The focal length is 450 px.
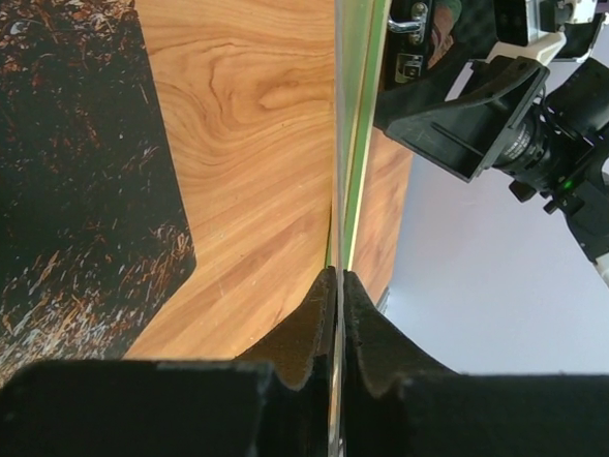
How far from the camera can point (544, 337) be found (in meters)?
0.775

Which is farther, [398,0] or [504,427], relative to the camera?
[398,0]

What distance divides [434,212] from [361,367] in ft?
2.406

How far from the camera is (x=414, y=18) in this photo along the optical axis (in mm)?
386

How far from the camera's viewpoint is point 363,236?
1.722ft

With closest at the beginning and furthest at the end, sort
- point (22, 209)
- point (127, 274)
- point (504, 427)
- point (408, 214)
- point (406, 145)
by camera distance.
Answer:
point (504, 427) → point (22, 209) → point (127, 274) → point (406, 145) → point (408, 214)

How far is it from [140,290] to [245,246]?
8.9 cm

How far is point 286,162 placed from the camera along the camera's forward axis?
274 mm

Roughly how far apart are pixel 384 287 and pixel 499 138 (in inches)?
18.85

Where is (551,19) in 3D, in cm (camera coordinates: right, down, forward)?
(19.6, -16.6, 33.5)

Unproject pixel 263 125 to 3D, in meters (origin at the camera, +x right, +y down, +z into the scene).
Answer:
(-0.021, -0.054, 0.235)

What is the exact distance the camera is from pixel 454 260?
79.1 cm

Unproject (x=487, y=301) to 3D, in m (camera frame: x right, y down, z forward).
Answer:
(0.336, 0.134, 0.794)

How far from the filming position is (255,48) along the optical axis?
212 mm

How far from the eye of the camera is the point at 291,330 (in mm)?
94

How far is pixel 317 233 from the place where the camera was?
0.362m

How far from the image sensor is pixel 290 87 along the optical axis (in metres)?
0.255

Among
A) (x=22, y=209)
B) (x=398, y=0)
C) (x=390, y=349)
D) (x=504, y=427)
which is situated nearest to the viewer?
(x=504, y=427)

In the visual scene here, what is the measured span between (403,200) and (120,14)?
0.664m

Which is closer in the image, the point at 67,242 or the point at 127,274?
the point at 67,242

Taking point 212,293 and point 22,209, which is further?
point 212,293

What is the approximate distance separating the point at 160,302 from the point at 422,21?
337mm
